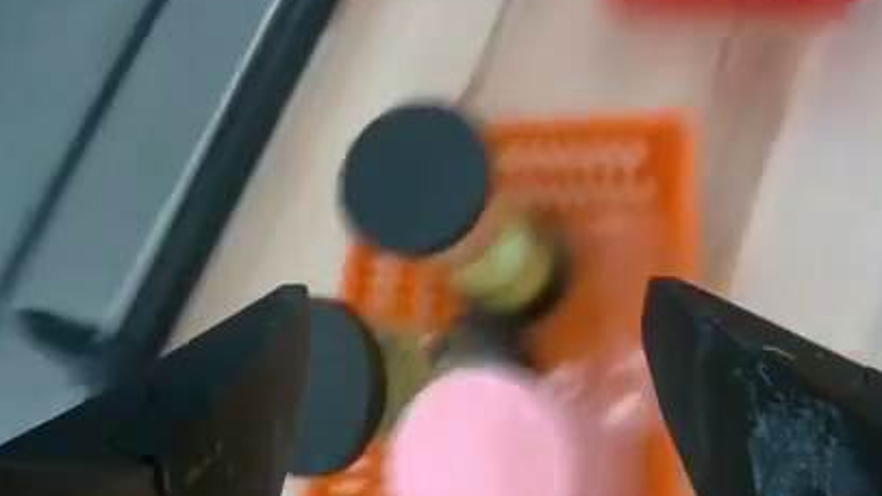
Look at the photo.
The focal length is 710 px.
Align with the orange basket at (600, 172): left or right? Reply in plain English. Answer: I'd say right.
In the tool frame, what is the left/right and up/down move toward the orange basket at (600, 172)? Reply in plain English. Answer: You'd move 5.3 centimetres to the right and 2.3 centimetres down.
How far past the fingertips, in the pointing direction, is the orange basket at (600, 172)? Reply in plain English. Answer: Roughly 14.0 centimetres.
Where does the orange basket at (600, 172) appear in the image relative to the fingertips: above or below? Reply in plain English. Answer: The orange basket at (600, 172) appears above the fingertips in the image.
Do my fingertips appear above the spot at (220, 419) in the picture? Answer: Yes.
